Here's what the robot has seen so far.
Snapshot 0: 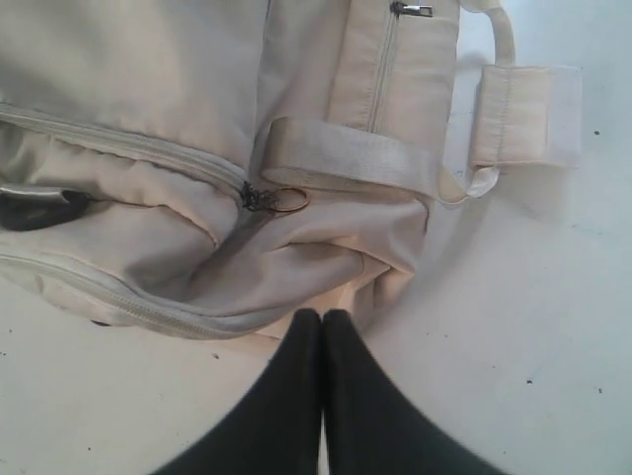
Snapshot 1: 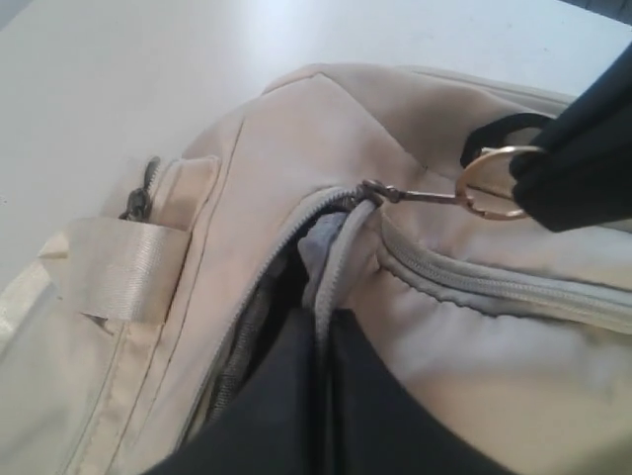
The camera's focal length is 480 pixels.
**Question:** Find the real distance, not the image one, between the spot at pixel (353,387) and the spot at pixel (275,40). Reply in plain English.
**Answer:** The actual distance between the spot at pixel (353,387) and the spot at pixel (275,40) is close to 410 millimeters.

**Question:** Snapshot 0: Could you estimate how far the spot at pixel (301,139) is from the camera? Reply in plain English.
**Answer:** Relative to the camera, the spot at pixel (301,139) sits at a depth of 248 millimeters.

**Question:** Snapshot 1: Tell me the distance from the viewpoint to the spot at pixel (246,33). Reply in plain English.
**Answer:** The estimated depth of the spot at pixel (246,33) from the camera is 447 millimeters.

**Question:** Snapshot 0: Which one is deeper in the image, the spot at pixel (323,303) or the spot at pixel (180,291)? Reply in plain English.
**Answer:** From the camera's viewpoint, the farther of the spot at pixel (180,291) and the spot at pixel (323,303) is the spot at pixel (323,303).

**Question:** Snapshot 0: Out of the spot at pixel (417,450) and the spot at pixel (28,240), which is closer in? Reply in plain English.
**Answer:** From the camera's viewpoint, the closer of the spot at pixel (417,450) and the spot at pixel (28,240) is the spot at pixel (417,450).

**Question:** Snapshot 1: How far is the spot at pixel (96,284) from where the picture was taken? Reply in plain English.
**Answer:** The range from the camera to the spot at pixel (96,284) is 200 millimeters.

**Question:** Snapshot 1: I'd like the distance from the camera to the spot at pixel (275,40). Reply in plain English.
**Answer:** The camera is separated from the spot at pixel (275,40) by 444 millimeters.

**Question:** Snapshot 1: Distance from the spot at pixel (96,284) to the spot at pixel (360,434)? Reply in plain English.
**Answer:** The 3D distance between the spot at pixel (360,434) and the spot at pixel (96,284) comes to 162 millimeters.

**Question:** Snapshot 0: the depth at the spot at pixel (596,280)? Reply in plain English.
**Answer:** The distance from the camera to the spot at pixel (596,280) is 358 millimeters.

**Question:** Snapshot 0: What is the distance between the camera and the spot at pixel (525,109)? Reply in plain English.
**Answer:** The scene depth at the spot at pixel (525,109) is 385 millimeters.

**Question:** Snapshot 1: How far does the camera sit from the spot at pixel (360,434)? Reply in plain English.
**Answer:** Measured from the camera, the spot at pixel (360,434) is 68 millimeters away.

